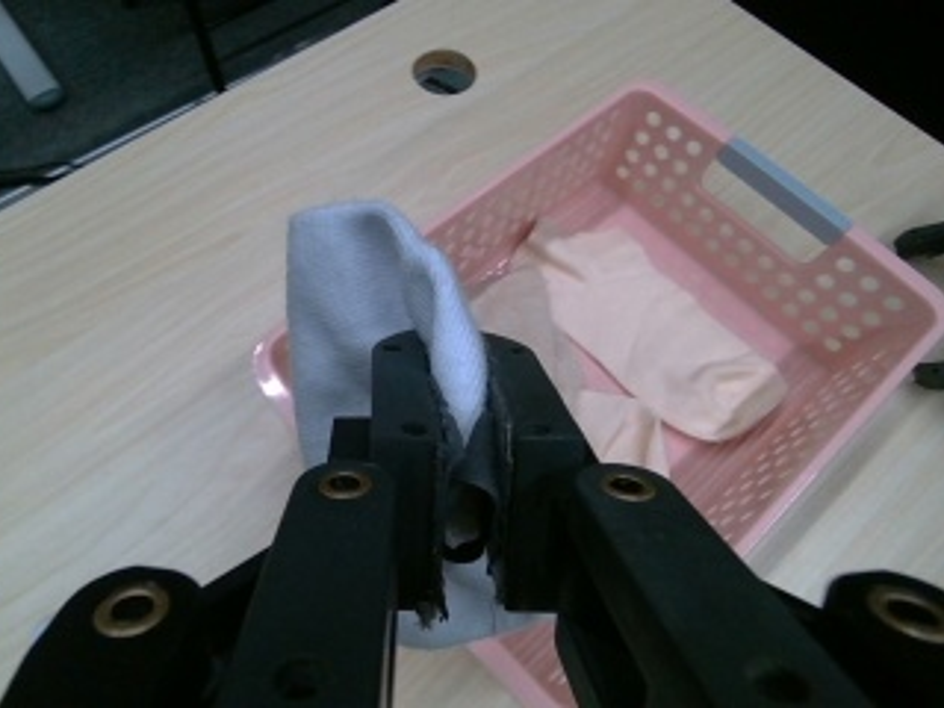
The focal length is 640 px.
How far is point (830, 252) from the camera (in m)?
0.351
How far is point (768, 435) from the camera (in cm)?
37.1
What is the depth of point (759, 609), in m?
0.052
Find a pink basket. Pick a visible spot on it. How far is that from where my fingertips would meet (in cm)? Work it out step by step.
Where the fingertips would meet: at (446, 396), depth ≈ 11.4 cm
Pink basket: at (647, 169), depth ≈ 41.3 cm
Forward = object depth − fingertip depth = 41.3 − 11.4 = 29.9 cm
Right of the fingertips ≈ 15.5 cm
Down from the fingertips ≈ -12.7 cm
Total distance = √(forward² + right² + down²) = √(29.9² + 15.5² + (-12.7)²) = 36.0 cm
